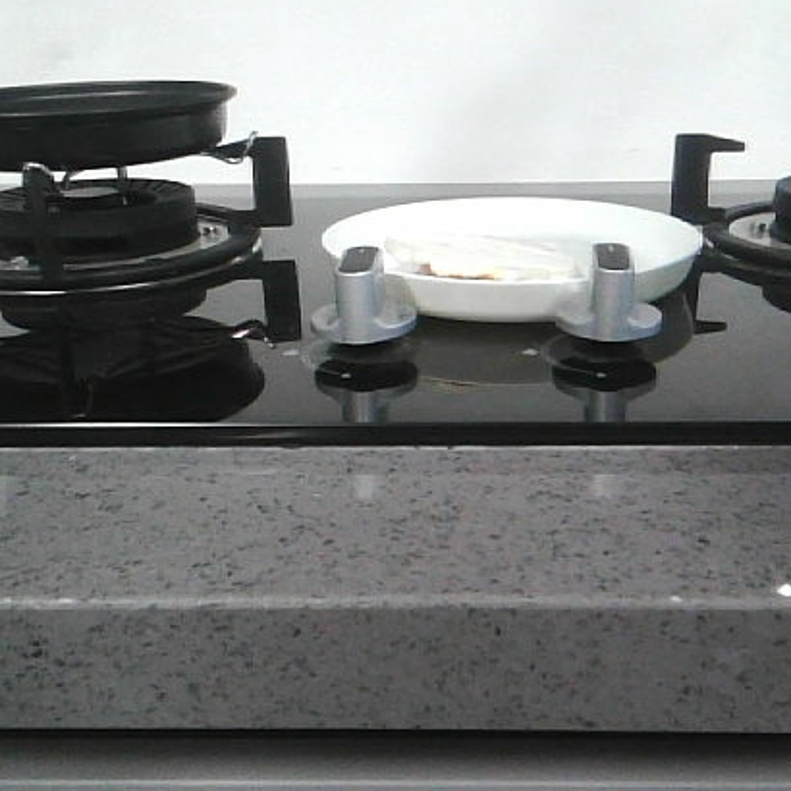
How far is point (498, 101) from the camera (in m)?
0.761
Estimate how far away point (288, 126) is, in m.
0.773
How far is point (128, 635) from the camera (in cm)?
23.6
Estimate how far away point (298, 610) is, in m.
0.233
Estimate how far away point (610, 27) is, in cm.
74.1
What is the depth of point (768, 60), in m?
0.751
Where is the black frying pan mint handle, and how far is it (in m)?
(97, 122), 0.434 m
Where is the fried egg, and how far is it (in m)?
(433, 255), 0.391 m
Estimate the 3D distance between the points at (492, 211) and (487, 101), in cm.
25.6
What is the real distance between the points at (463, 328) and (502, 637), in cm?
19.2
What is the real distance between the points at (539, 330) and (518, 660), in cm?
18.9
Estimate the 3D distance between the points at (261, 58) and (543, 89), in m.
0.225
